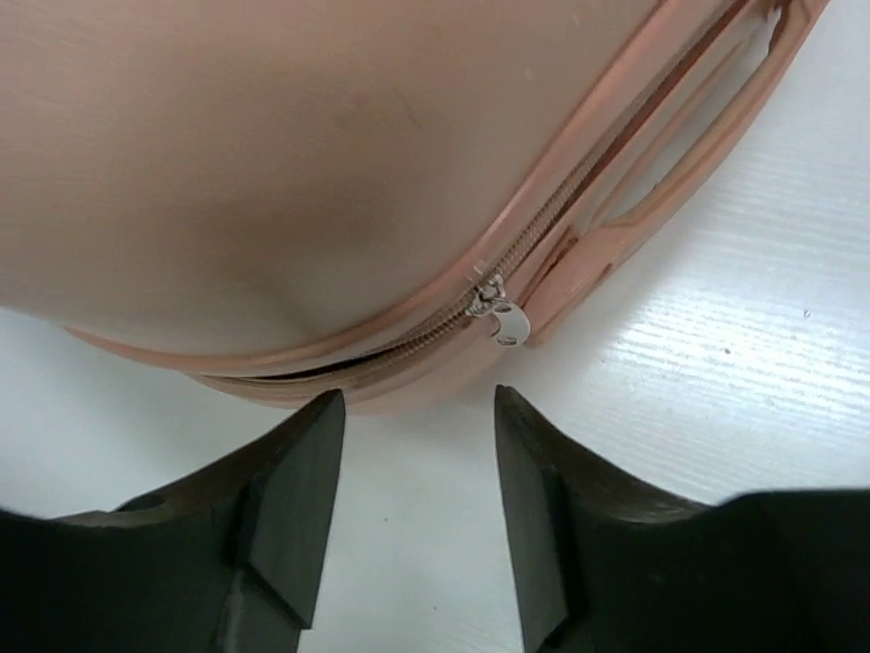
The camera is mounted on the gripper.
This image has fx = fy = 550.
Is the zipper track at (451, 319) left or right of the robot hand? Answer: right
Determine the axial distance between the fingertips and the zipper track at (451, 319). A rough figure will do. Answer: 33 millimeters
